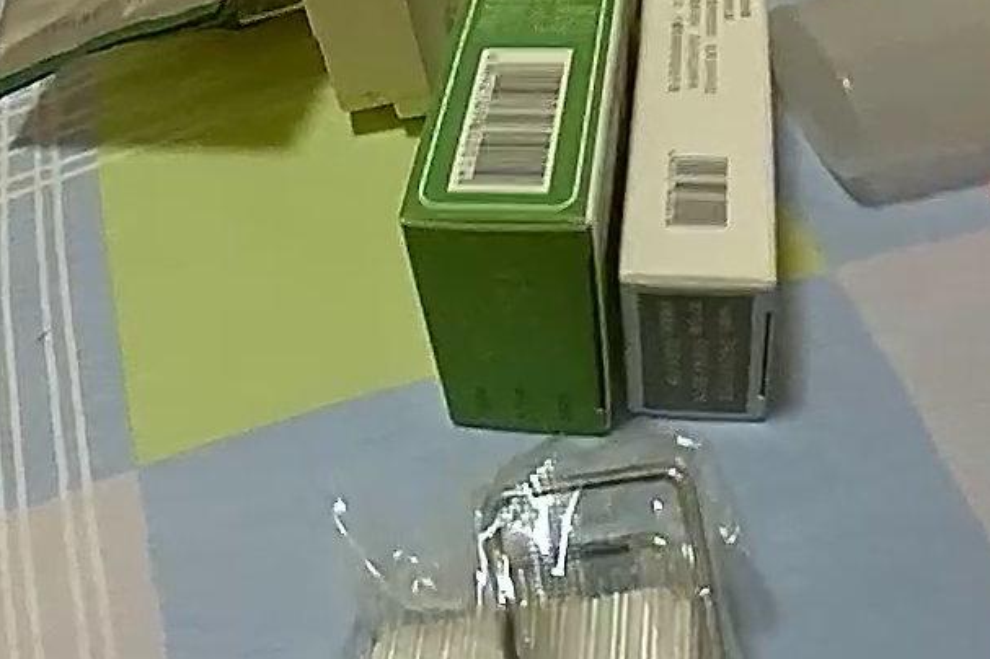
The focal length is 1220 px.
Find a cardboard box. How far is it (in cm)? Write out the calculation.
Position in the image: (517, 165)
Edge pixels: (421, 142), (620, 153)
Size in the image = √((620 − 421)² + (153 − 142)²) = 199 px
Real size ≈ 3.3 cm
Distance = focal length × real size ÷ size in the image = 1220 × 3.3 ÷ 199 = 20.2 cm
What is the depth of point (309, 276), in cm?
25.9
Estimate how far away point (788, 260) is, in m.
0.25
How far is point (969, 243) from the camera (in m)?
0.25
